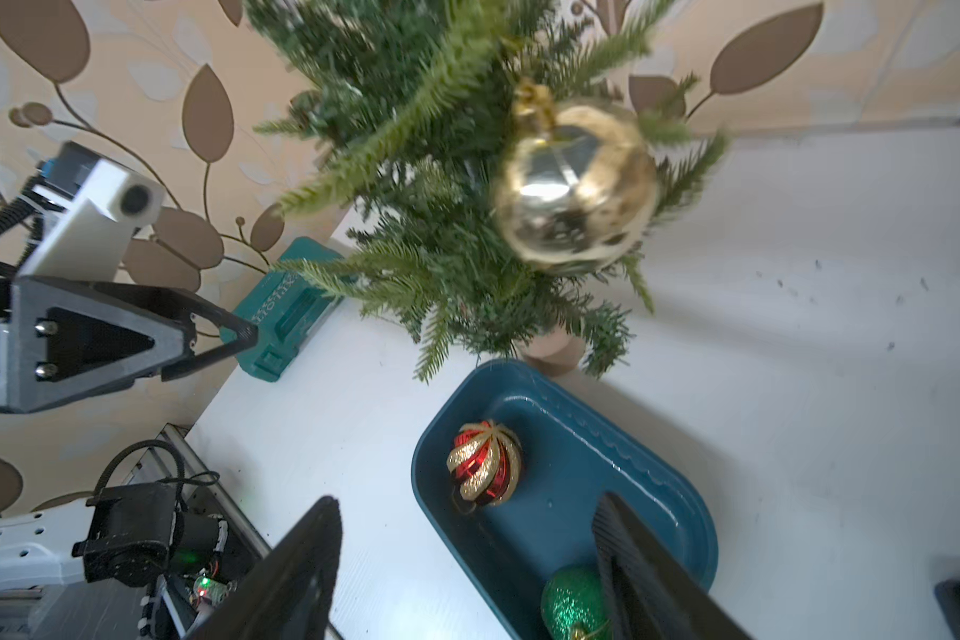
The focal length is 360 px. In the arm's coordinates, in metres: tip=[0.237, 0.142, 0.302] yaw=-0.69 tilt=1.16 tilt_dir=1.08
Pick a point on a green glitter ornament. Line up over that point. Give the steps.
Green glitter ornament: at (569, 604)
Where the gripper would land: (602, 583)
Error right in the picture ~ -0.024 m
Error up in the picture ~ -0.013 m
Picture right, in the arm's axes = (cos(yaw), sin(yaw)) = (cos(-0.69), sin(-0.69)) = (0.771, -0.637)
Picture up, in the arm's axes = (-sin(yaw), cos(yaw)) = (0.637, 0.771)
Move = error right * picture right + error up * picture up = -0.024 * (0.771, -0.637) + (-0.013) * (0.637, 0.771) = (-0.027, 0.005) m
Target = tip + move = (0.237, 0.142) + (-0.027, 0.005) = (0.210, 0.147) m
Distance to move = sqrt((-0.027)**2 + 0.005**2) = 0.027 m
Lined up already (within 0.02 m)? 0.027 >= 0.02, so no
